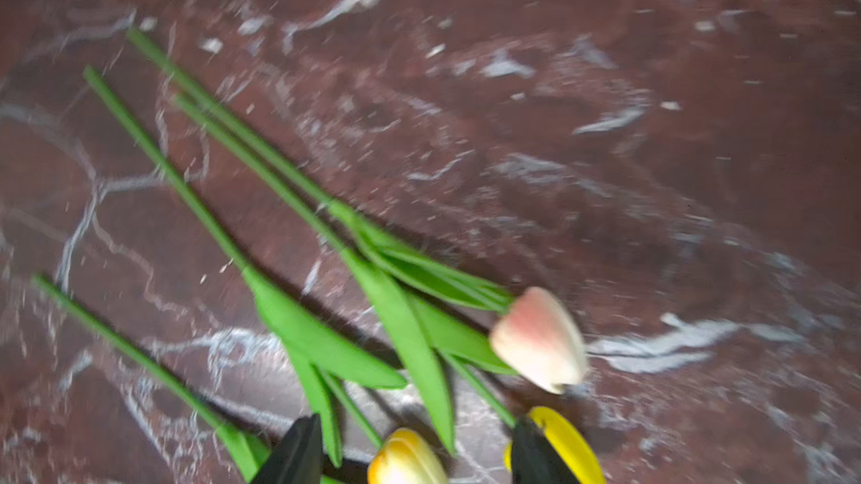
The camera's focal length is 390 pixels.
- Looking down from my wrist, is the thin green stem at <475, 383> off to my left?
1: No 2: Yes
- 1
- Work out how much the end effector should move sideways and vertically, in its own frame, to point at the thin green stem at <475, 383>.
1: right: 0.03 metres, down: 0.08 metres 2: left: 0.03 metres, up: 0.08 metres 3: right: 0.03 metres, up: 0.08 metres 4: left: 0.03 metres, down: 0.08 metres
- 1
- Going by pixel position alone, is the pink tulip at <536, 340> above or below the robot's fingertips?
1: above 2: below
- 1
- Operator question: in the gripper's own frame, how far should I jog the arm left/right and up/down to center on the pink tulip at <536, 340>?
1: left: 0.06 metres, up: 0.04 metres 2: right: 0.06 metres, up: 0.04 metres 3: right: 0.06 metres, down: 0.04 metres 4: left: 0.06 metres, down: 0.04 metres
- 3
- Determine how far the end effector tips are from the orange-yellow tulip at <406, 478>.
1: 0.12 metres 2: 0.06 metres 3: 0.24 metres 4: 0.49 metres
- 1
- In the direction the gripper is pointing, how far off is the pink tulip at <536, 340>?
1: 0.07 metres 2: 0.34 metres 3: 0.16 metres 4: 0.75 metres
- 1
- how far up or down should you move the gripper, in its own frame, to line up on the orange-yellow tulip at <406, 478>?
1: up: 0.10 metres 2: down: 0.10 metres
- 2
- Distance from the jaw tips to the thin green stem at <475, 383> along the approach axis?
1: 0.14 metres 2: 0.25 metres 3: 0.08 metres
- 3
